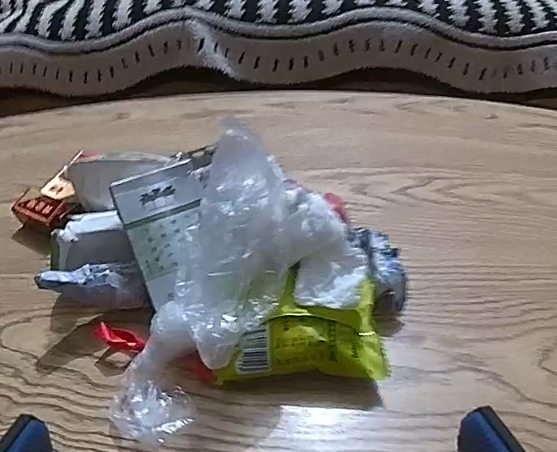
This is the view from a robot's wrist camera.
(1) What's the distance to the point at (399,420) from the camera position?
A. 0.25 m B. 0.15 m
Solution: A
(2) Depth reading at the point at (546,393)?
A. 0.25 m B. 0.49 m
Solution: A
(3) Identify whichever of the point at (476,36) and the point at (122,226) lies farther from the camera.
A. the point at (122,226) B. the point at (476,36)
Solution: B
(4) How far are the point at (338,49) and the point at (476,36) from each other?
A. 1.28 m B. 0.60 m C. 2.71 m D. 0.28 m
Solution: D
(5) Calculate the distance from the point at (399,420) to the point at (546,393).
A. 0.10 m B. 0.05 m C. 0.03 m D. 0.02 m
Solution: A
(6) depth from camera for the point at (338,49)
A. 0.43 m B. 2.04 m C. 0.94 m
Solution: C
